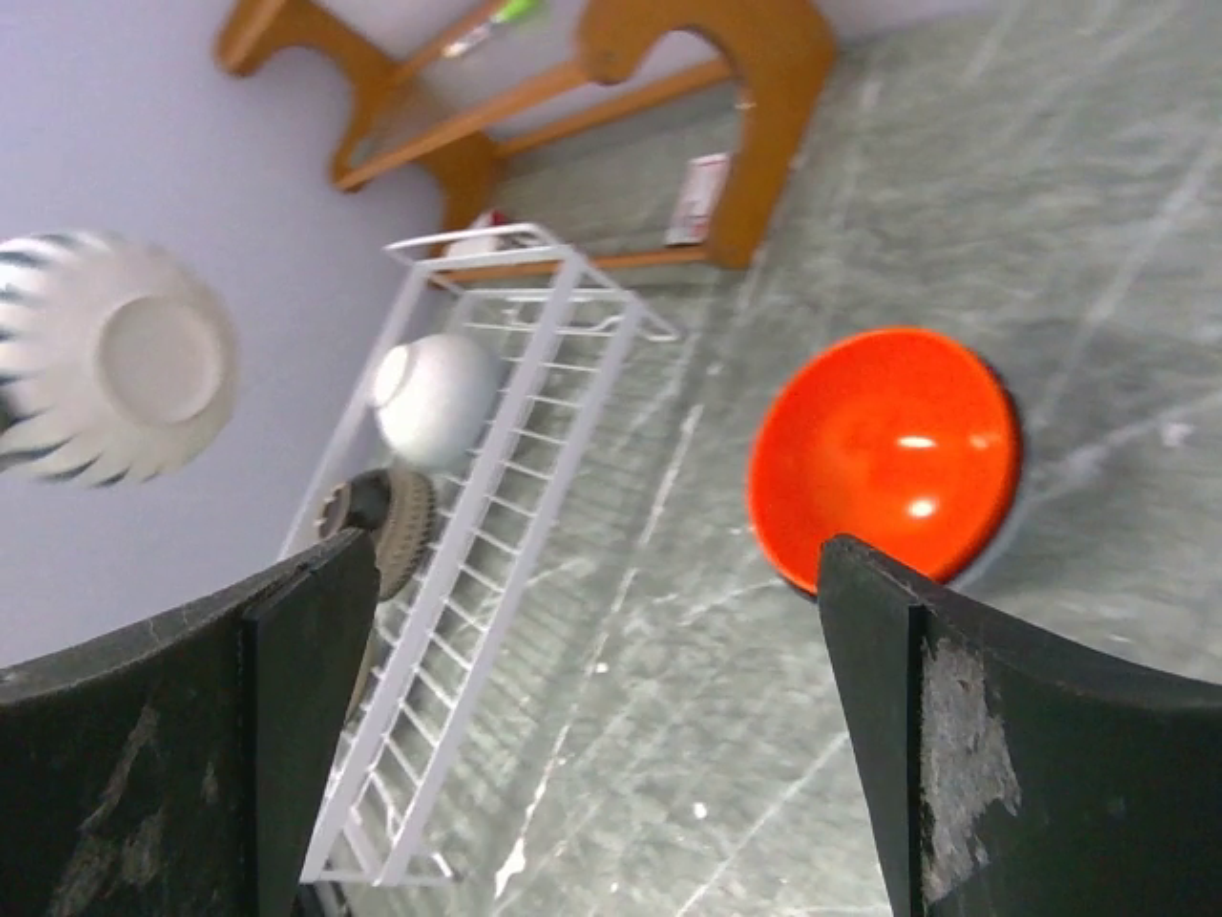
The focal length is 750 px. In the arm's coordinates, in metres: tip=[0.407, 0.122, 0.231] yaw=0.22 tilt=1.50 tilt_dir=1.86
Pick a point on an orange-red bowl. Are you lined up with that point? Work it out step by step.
Orange-red bowl: pixel (888, 444)
Going straight down, the gripper lands at: (1035, 730)
Error right in the picture ≈ -0.014 m
Error up in the picture ≈ 0.116 m
Picture right, in the arm's axes = (cos(yaw), sin(yaw)) = (cos(0.22), sin(0.22)) = (0.976, 0.218)
Picture up, in the arm's axes = (-sin(yaw), cos(yaw)) = (-0.218, 0.976)
Move = error right × picture right + error up × picture up = -0.014 × (0.976, 0.218) + 0.116 × (-0.218, 0.976) = (-0.039, 0.110) m
Goal = tip + move = (0.407, 0.122) + (-0.039, 0.110) = (0.368, 0.232) m
Distance to move = √((-0.039)² + 0.110²) = 0.117 m
Lined up (within 0.02 m)? 0.117 ≥ 0.02, so no
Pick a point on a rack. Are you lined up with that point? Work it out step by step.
Rack: pixel (774, 46)
Going straight down, the gripper lands at: (1035, 730)
Error right in the picture ≈ -0.018 m
Error up in the picture ≈ 0.418 m
Picture right, in the arm's axes = (cos(yaw), sin(yaw)) = (cos(0.22), sin(0.22)) = (0.976, 0.218)
Picture up, in the arm's axes = (-sin(yaw), cos(yaw)) = (-0.218, 0.976)
Move = error right × picture right + error up × picture up = -0.018 × (0.976, 0.218) + 0.418 × (-0.218, 0.976) = (-0.109, 0.404) m
Goal = tip + move = (0.407, 0.122) + (-0.109, 0.404) = (0.298, 0.526) m
Distance to move = √((-0.109)² + 0.404²) = 0.418 m
Lined up (within 0.02 m)? 0.418 ≥ 0.02, so no
